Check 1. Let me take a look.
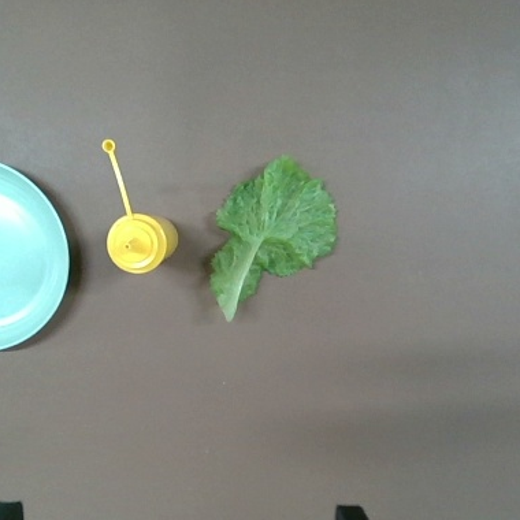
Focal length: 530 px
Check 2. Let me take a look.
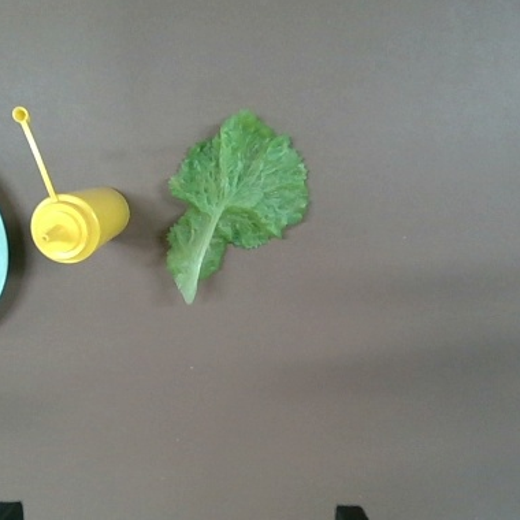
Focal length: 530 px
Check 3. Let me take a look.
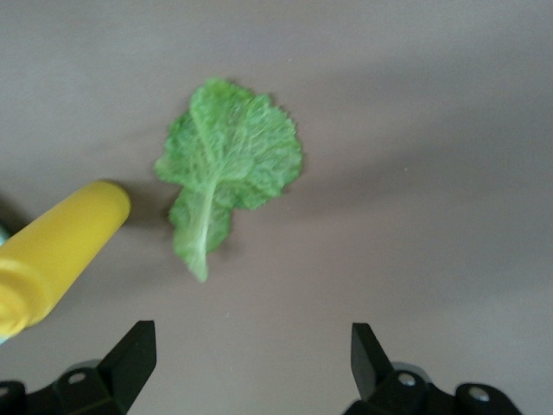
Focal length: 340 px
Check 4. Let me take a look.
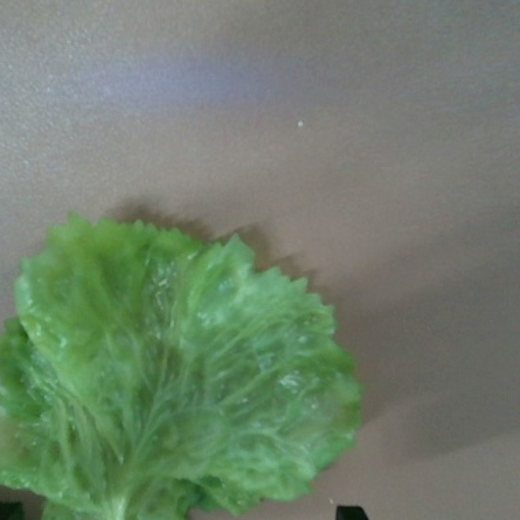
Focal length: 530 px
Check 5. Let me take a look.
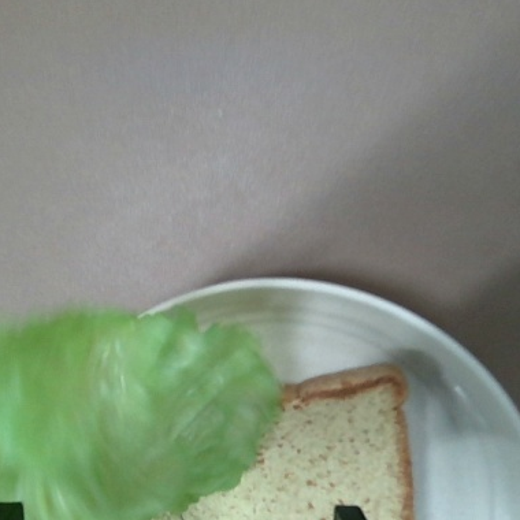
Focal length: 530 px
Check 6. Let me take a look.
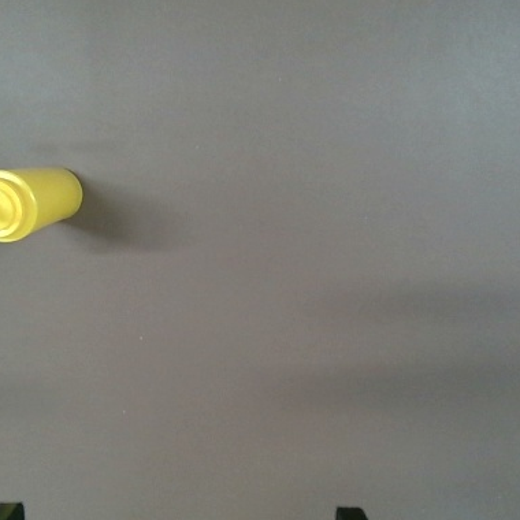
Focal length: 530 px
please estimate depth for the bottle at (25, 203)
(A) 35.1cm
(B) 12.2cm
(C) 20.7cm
(A) 35.1cm
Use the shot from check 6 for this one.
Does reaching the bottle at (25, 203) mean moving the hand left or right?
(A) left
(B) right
(A) left
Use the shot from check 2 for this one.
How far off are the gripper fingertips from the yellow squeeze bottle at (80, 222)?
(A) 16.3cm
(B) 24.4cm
(B) 24.4cm
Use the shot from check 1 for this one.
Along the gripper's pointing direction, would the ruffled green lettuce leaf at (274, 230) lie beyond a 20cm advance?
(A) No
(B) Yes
(B) Yes
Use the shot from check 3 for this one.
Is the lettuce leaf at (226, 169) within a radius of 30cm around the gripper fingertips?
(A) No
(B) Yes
(B) Yes
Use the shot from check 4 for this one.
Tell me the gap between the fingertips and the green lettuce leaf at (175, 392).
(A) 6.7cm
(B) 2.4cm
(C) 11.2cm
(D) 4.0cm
(D) 4.0cm
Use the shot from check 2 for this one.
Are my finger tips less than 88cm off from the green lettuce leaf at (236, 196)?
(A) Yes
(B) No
(A) Yes
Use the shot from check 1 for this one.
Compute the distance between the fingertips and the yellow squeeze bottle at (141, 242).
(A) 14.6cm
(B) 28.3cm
(B) 28.3cm
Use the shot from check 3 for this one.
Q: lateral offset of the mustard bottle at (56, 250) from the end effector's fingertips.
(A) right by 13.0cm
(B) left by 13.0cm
(B) left by 13.0cm
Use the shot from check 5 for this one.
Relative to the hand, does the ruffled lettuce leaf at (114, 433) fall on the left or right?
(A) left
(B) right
(A) left
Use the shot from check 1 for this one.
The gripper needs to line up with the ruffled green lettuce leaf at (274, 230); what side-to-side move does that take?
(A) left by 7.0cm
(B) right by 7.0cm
(B) right by 7.0cm
